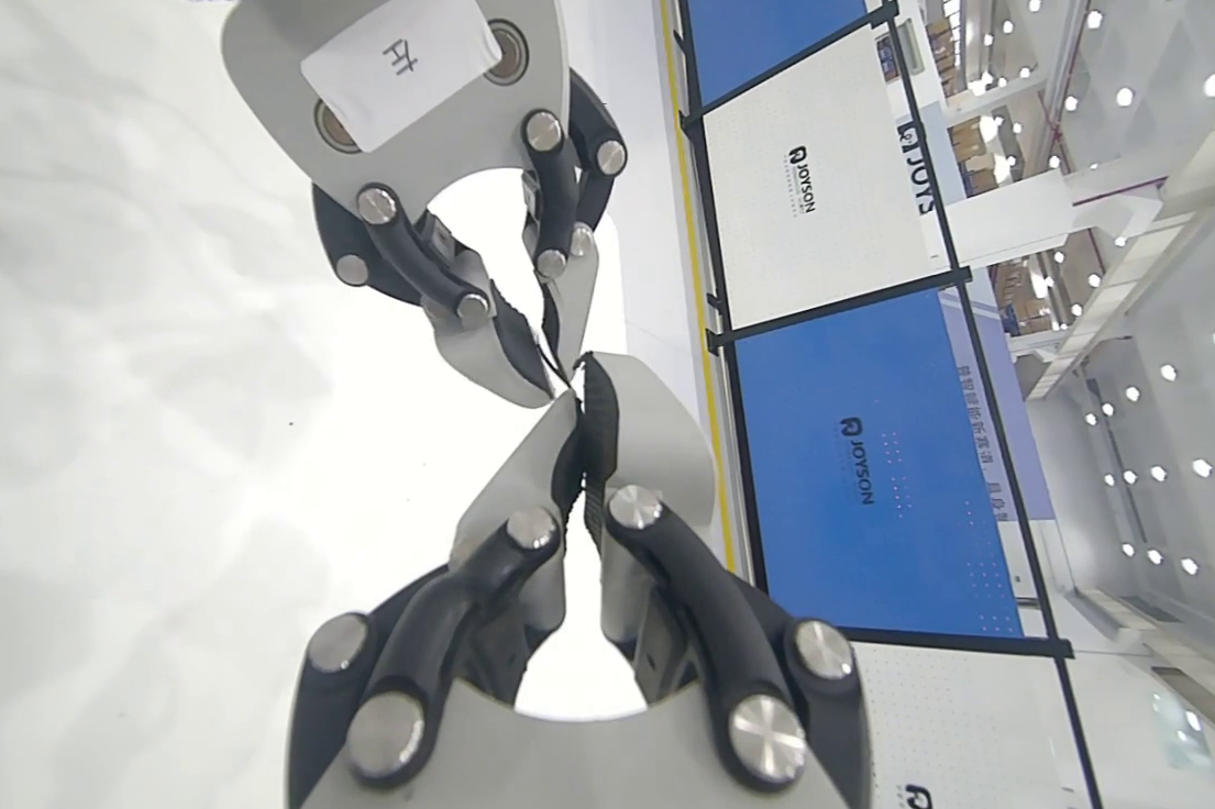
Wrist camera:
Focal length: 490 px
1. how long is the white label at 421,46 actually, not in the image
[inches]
close to 1.5 inches
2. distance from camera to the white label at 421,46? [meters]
Close to 0.106 meters.
